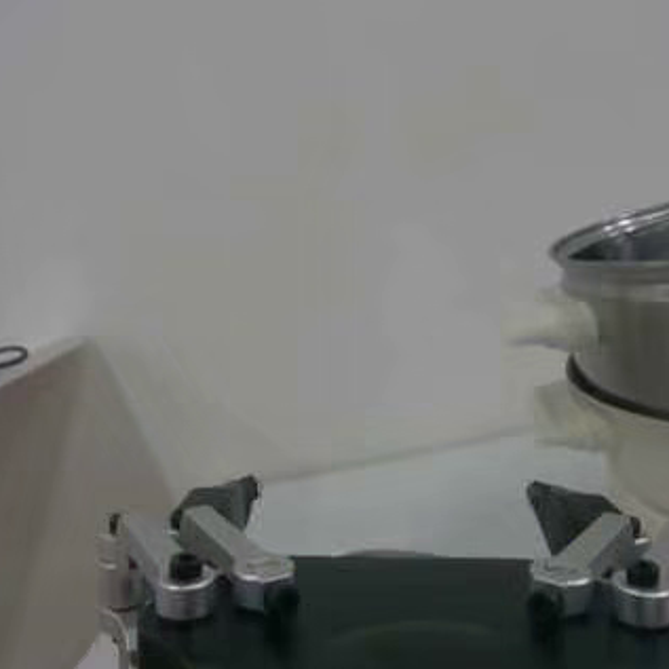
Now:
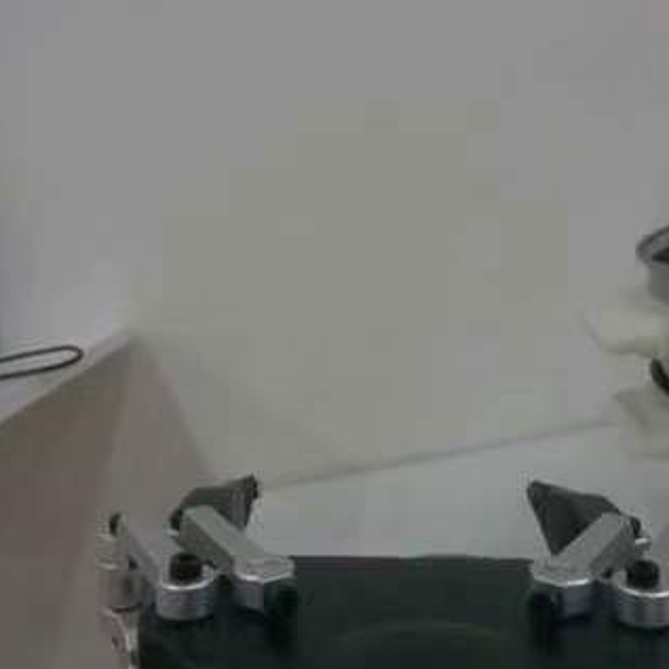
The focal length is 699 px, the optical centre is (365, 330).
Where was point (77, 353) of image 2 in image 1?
[22, 353]
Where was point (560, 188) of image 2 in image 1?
[502, 195]
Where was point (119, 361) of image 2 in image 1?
[70, 363]
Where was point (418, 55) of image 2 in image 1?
[364, 66]
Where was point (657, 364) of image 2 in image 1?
[572, 360]
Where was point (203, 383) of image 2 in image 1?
[155, 386]
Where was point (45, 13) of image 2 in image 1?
[0, 22]
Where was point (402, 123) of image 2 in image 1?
[348, 131]
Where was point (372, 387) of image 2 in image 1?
[321, 390]
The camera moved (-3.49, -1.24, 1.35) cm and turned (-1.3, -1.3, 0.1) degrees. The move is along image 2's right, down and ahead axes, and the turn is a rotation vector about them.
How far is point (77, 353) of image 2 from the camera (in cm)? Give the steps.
In image 1: (22, 353)
Lens distortion: small
With the camera's turn undone = (22, 353) rotated by (1.3, 1.3, -0.1) degrees = (42, 338)
Shift in x = 42 - 77 = -35 px
Pixels from centre = 42 - 365 = -323 px
Depth = (focal length · move right - pixels from centre · move ahead) / shift = (699 · (-3.49) - (-323) · 1.35) / (-35) = (-2439.51 - (-436.05)) / (-35) = -2003.46 / (-35) = 57.2 cm
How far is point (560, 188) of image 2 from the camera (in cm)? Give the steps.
In image 1: (502, 195)
Lens distortion: small
With the camera's turn undone = (502, 195) rotated by (1.3, 1.3, -0.1) degrees = (519, 178)
Shift in x = 519 - 560 = -41 px
Pixels from centre = 519 - 365 = 154 px
Depth = (focal length · move right - pixels from centre · move ahead) / shift = (699 · (-3.49) - 154 · 1.35) / (-41) = (-2439.51 - 207.9) / (-41) = -2647.41 / (-41) = 64.6 cm
